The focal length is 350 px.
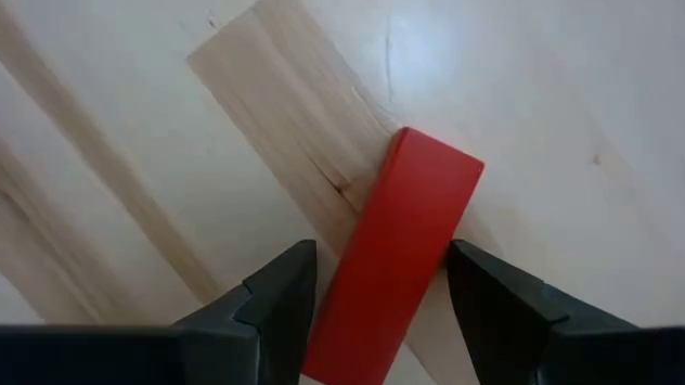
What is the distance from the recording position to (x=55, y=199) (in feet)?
0.352

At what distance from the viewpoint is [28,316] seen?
0.111 m

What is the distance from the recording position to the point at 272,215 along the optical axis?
4.27 inches

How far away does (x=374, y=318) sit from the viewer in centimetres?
9.8

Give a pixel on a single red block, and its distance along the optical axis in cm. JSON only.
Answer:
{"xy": [398, 259], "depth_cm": 9.6}

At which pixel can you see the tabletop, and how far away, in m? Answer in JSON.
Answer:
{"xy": [125, 127], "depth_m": 0.105}

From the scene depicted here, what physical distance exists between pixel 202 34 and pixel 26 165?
6.7 centimetres

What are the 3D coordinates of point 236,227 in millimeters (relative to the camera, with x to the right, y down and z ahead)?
(-33, 11, 109)

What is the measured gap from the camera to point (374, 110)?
106 mm

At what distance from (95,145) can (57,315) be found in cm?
5.5

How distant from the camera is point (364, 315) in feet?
0.320

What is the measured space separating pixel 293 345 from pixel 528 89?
9.8 cm

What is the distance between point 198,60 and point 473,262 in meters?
0.095

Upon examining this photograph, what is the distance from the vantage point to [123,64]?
4.08 inches

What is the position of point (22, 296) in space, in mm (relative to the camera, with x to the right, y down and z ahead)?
(-101, 33, 110)

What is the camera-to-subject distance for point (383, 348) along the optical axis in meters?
0.098
